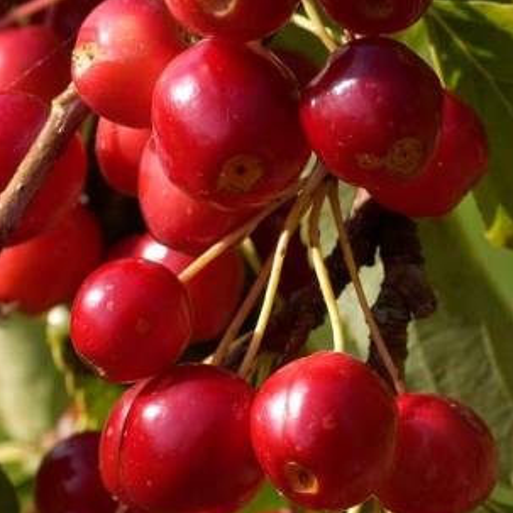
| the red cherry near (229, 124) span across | 0.8 in |
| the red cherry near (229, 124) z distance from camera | 12.2 in |
